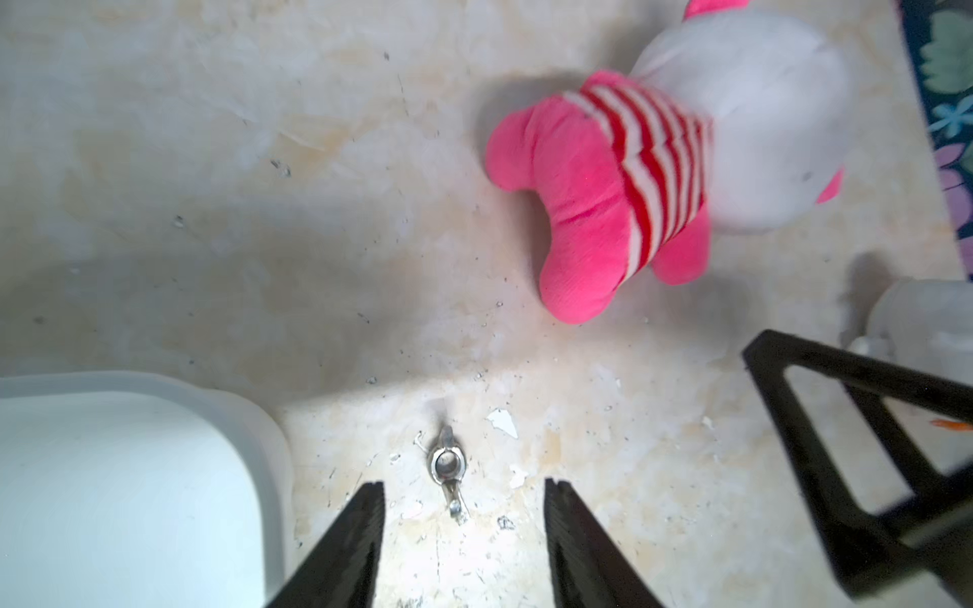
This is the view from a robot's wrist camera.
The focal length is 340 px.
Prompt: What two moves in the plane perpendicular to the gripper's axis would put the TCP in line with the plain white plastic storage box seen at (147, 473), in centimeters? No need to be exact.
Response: 14 centimeters left; 4 centimeters down

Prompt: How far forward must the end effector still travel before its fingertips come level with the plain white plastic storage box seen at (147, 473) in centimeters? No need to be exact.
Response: 4 centimeters

